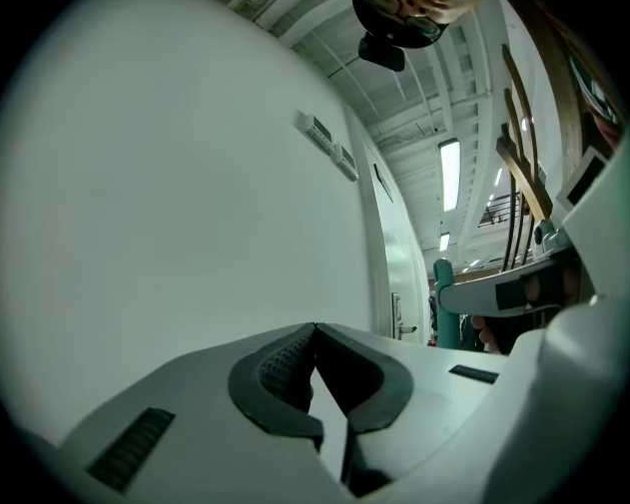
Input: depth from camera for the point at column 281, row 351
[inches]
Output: approx. 2.8 in
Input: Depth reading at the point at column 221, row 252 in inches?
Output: approx. 4.6 in
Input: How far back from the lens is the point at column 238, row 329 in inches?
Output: approx. 4.4 in
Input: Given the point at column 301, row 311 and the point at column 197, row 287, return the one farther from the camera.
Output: the point at column 301, row 311
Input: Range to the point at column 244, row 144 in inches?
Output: approx. 5.9 in
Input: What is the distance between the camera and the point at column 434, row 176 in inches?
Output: approx. 66.3 in
